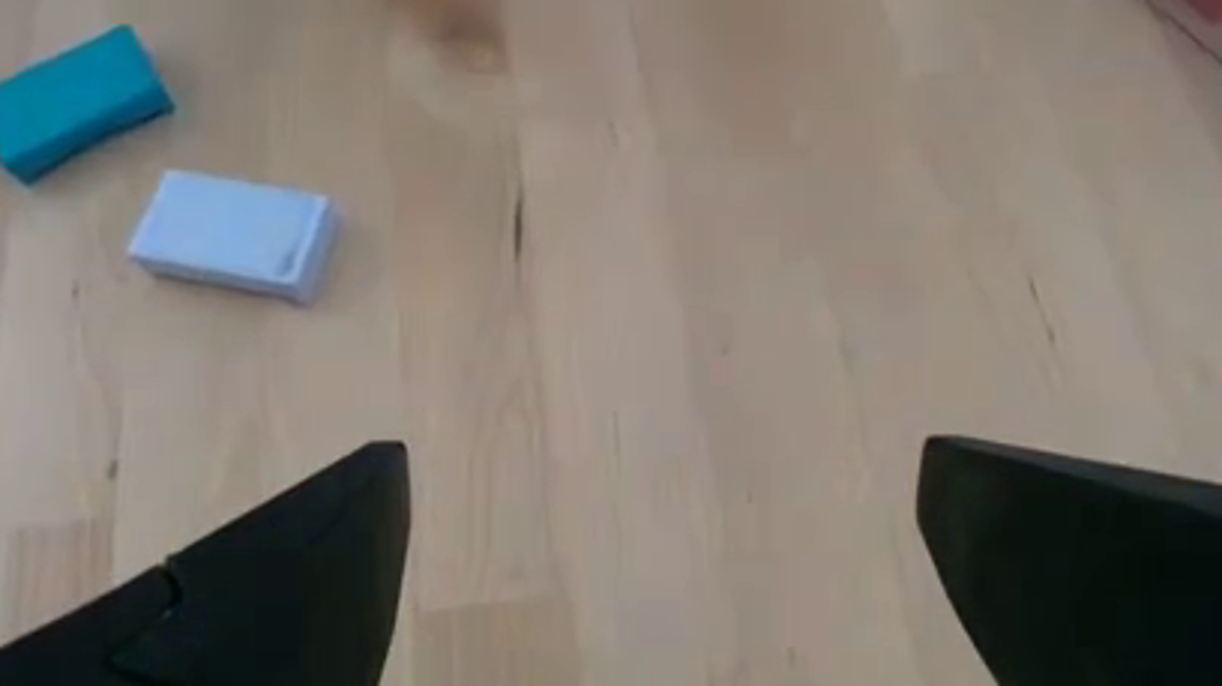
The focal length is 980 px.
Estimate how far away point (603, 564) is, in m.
0.29
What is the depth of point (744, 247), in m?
0.33
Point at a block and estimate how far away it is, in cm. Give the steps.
Position in the image: (88, 94)
Edge pixels: (49, 61), (91, 144)
Apparent size = √((91 − 49)² + (144 − 61)²) = 93 px
True size ≈ 3.5 cm
Depth = focal length × true size / apparent size = 980 × 3.5 / 93 = 36.9 cm
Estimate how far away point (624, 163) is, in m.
0.34
